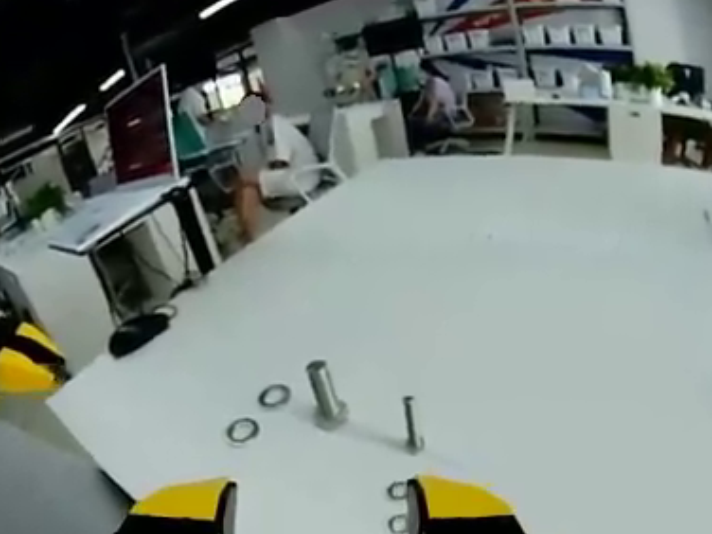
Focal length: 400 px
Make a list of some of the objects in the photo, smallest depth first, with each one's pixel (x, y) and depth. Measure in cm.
- large metal bolt: [330, 413]; 35.7 cm
- small metal nut: [243, 430]; 38.9 cm
- small metal nut: [277, 394]; 42.3 cm
- black computer mouse: [137, 332]; 60.8 cm
- computer monitor: [139, 120]; 76.4 cm
- green potted plant: [48, 197]; 274.4 cm
- computer monitor: [406, 33]; 336.9 cm

